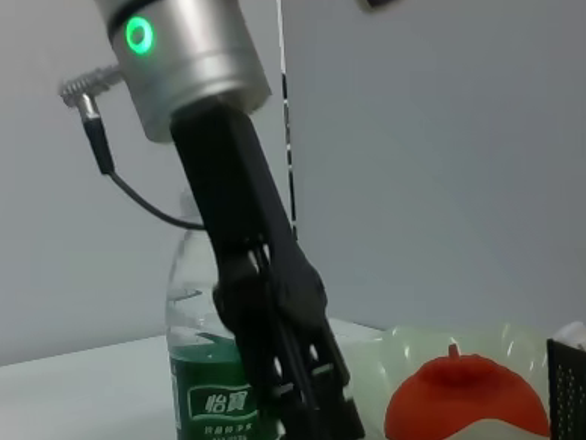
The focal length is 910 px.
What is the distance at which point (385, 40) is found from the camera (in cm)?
84.8

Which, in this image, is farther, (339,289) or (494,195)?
(339,289)

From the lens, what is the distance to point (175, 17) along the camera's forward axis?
0.378 meters

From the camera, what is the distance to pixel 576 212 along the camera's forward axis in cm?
68.2

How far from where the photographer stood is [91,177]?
91.0 centimetres

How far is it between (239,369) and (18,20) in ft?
1.667

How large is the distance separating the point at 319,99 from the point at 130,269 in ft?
0.860

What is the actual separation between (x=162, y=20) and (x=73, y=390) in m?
0.464

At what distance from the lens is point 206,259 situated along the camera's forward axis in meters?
0.505

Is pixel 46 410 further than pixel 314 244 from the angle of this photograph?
No

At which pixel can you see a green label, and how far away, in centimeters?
(222, 415), 50.0 centimeters

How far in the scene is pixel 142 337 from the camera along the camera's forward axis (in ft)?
3.110

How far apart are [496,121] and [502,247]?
101 mm

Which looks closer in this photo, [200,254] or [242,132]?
[242,132]

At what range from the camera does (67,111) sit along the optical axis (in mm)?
894

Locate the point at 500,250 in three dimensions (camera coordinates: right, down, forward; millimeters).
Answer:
(169, 25, 753)

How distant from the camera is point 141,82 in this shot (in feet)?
1.258

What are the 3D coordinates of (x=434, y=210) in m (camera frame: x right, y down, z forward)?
(0.125, -0.008, 0.817)
